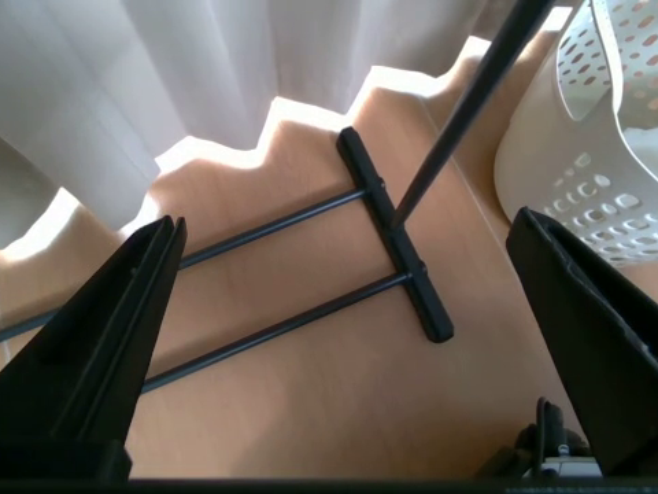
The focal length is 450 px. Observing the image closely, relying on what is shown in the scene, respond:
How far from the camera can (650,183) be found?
47.6 cm

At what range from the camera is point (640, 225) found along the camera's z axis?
550 millimetres

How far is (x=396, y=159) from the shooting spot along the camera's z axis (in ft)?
2.689

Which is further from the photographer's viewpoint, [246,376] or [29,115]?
[246,376]

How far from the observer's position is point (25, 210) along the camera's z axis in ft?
2.206

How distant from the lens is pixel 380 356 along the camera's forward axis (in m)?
0.720

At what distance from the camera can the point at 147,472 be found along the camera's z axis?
64.9 centimetres

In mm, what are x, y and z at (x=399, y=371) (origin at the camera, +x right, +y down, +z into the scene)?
(110, 196, 716)

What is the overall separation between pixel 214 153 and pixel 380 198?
0.303m

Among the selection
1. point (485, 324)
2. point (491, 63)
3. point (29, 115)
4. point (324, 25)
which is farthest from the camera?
point (485, 324)

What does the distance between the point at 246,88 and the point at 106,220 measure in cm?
29.0

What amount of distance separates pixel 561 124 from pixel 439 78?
14.74 inches

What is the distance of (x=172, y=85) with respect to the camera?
618 mm

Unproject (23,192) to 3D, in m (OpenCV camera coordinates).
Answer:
(-0.454, -0.081, 0.645)

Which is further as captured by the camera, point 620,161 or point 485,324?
point 485,324

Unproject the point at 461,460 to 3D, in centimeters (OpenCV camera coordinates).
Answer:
(19.9, 32.3, 68.3)

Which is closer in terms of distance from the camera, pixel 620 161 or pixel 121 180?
pixel 620 161

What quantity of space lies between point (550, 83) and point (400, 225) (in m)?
0.282

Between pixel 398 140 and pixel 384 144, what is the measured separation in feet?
0.089

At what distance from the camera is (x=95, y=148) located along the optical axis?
0.555 metres

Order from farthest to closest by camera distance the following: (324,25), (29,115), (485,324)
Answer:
1. (485,324)
2. (324,25)
3. (29,115)

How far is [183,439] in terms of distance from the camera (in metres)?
0.663

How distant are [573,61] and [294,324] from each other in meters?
0.610
